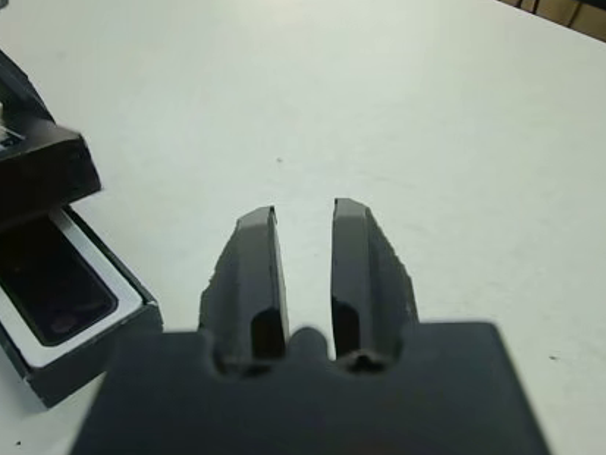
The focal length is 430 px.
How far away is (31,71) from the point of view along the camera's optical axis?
32.8 cm

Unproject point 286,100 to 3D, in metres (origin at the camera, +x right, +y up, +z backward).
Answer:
(-0.012, 0.098, -0.337)

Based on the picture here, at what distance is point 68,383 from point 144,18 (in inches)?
14.41

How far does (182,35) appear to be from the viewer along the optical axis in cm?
39.9

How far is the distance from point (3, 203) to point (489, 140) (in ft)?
0.998

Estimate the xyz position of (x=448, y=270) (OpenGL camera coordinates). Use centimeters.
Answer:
(7.7, -2.3, -22.7)

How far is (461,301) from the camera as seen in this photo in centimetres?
21.3

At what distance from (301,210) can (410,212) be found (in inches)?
2.57

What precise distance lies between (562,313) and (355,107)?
8.11 inches

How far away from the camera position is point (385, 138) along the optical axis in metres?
0.313

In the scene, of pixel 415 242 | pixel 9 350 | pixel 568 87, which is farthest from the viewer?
pixel 568 87

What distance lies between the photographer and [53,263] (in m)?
0.181

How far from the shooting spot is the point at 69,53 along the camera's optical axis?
353 millimetres

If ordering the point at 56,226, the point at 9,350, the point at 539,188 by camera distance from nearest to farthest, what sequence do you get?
the point at 9,350
the point at 56,226
the point at 539,188

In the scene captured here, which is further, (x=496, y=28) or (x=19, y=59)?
(x=496, y=28)

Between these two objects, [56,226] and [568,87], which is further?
[568,87]

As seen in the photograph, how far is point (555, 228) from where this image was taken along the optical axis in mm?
260

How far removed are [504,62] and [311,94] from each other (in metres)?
0.217

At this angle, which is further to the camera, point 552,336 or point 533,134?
point 533,134

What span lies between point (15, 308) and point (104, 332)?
0.114 feet

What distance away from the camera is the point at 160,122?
0.298m

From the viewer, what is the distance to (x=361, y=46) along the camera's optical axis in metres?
0.424

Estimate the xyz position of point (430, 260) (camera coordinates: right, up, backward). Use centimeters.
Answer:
(6.8, -1.8, -23.1)
